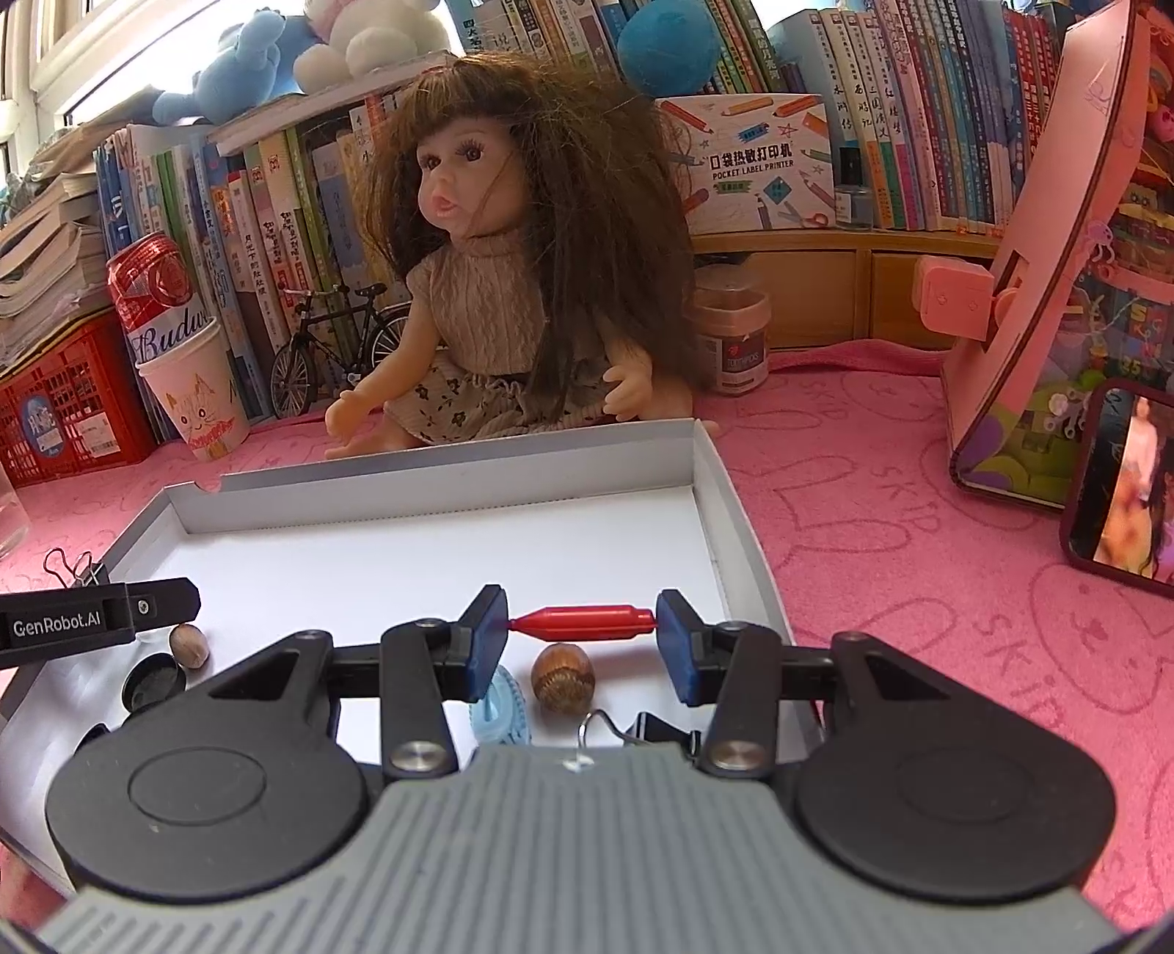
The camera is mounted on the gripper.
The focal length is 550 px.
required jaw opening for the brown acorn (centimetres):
1.9
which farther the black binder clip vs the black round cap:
black round cap
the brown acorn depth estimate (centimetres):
15.2
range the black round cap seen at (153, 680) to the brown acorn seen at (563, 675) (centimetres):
17.3
